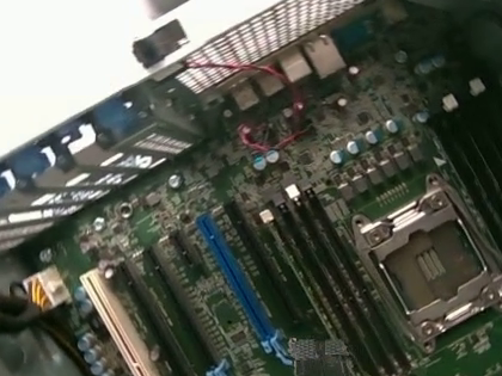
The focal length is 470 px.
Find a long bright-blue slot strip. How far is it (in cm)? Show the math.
Position in the image: (222, 254)
Edges: (201, 215), (270, 339)
Size in pixels = √((270 − 201)² + (339 − 215)²) = 142 px
Physical size ≈ 9.3 cm
Distance from the camera = focal length × physical size / size in pixels = 470 × 9.3 / 142 = 30.8 cm
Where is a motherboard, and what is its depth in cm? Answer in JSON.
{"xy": [361, 204], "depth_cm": 31.7}
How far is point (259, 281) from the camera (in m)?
0.317
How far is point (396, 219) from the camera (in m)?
0.311
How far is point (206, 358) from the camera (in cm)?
31.2
